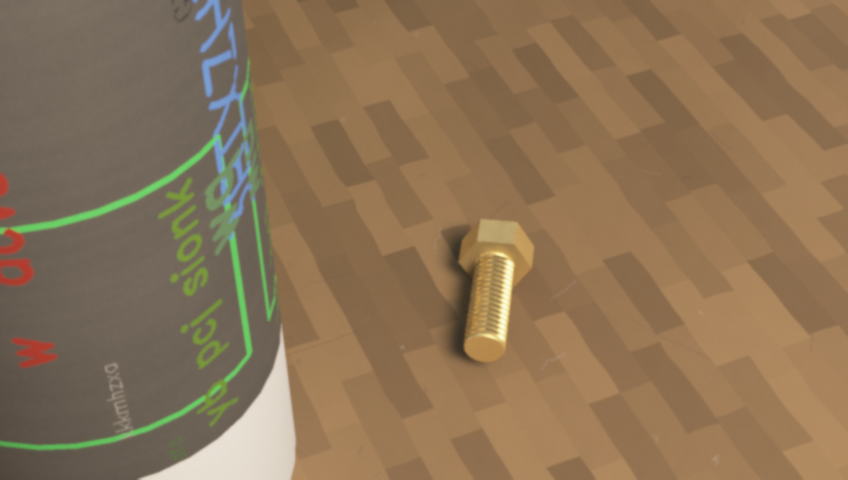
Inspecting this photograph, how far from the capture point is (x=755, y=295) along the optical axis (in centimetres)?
36.1

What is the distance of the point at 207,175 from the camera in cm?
24.2

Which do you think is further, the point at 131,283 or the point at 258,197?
the point at 258,197

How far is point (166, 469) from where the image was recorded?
277mm

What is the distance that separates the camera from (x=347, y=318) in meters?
0.36

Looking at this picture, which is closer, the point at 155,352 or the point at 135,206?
the point at 135,206

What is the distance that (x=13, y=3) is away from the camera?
7.82 inches

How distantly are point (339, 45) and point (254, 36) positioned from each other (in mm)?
26

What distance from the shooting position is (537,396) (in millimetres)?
339

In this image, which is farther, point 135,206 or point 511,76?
point 511,76

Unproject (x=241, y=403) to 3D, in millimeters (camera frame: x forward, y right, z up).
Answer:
(283, -35, -32)

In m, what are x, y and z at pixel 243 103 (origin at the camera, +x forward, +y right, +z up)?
(0.250, -0.031, 0.023)

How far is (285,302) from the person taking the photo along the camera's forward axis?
36.2cm

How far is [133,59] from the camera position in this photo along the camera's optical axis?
0.21 m

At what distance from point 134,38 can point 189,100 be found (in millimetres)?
19

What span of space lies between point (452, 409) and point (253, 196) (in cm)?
9.5

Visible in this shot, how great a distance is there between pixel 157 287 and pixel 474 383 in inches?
4.52
